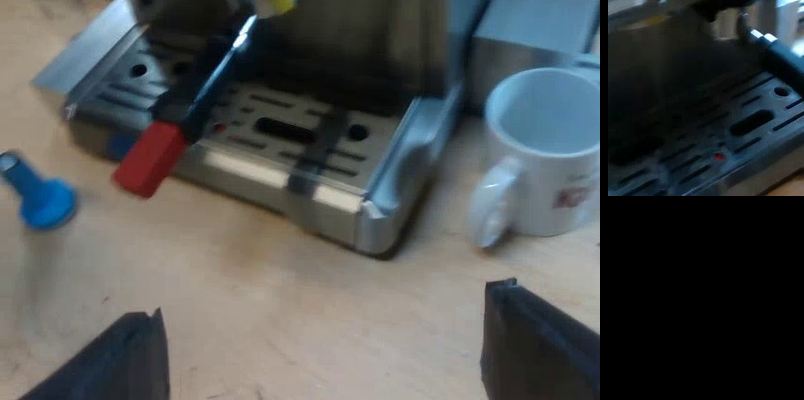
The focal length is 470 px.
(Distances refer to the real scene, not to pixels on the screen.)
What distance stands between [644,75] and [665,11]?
176mm

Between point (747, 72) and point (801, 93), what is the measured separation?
17.5cm

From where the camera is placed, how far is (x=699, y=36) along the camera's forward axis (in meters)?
0.48

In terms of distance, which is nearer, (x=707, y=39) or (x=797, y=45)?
(x=707, y=39)

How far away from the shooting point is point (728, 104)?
491 millimetres

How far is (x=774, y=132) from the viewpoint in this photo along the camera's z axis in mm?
459

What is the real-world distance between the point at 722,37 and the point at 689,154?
11.0cm

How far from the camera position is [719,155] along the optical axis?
0.43 meters

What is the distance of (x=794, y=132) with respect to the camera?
1.503 ft

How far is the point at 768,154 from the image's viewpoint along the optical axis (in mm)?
438

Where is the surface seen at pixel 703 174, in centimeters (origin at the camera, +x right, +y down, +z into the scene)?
(-0.2, 6.8, 41.6)

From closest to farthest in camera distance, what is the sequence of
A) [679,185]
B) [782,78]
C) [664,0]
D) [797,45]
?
[664,0]
[782,78]
[679,185]
[797,45]

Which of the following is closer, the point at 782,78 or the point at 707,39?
the point at 782,78

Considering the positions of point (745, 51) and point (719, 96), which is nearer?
point (745, 51)

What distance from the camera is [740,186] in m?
0.42

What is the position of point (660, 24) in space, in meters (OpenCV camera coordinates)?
(-0.041, -0.066, 0.439)

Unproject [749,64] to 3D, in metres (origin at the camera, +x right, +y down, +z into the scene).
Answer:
(0.049, -0.038, 0.546)

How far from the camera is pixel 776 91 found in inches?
20.23

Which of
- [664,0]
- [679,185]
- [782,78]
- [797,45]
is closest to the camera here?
[664,0]

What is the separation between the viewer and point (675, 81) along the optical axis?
1.594 ft

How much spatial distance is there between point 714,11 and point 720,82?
0.14 meters

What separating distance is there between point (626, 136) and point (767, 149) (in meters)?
0.13

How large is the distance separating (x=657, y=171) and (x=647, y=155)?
0.073ft
